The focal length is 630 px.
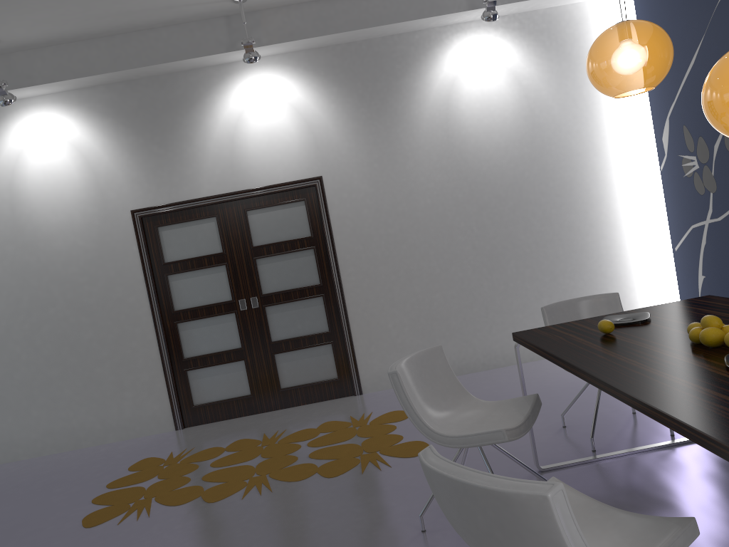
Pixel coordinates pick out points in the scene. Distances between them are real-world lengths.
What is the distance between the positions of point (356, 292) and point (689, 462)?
3.23m

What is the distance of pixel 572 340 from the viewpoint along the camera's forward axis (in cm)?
299

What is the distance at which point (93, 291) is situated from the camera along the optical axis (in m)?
5.74

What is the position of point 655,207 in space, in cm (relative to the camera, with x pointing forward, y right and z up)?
(593, 273, 62)

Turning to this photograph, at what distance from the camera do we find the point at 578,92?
19.2ft

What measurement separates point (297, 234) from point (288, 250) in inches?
6.5

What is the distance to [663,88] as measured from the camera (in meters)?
5.31

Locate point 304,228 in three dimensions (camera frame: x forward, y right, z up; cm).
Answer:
(583, -56, 42)

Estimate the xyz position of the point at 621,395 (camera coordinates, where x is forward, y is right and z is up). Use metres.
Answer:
(2.13, 0.87, -0.41)

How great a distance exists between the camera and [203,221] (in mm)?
5791

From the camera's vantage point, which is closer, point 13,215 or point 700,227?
point 700,227

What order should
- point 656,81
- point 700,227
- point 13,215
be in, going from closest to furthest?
point 656,81, point 700,227, point 13,215

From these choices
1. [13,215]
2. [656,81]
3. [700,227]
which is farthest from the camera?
[13,215]

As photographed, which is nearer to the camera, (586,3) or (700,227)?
(700,227)

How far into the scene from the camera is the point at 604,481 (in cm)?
321

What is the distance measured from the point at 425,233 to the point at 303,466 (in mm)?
2512

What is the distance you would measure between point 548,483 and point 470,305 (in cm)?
446

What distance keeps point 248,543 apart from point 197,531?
0.42m

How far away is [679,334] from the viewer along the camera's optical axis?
2.74m

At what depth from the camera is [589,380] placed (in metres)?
2.41

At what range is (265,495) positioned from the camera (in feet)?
12.7

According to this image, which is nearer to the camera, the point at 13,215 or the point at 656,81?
the point at 656,81

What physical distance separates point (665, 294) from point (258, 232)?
3.88 meters
